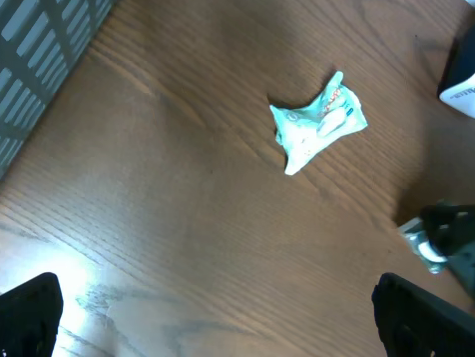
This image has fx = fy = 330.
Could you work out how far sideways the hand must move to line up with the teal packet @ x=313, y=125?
right: 11.0 cm

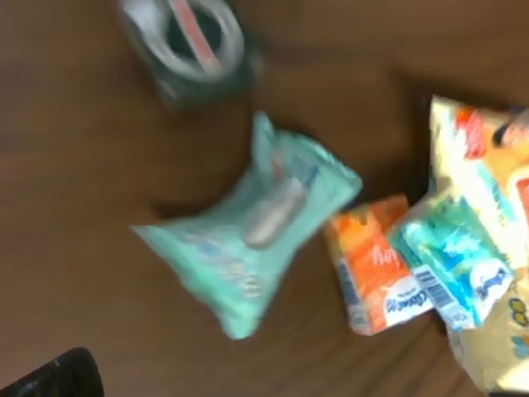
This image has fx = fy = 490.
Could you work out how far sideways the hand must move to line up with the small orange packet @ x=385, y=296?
right: 2.9 cm

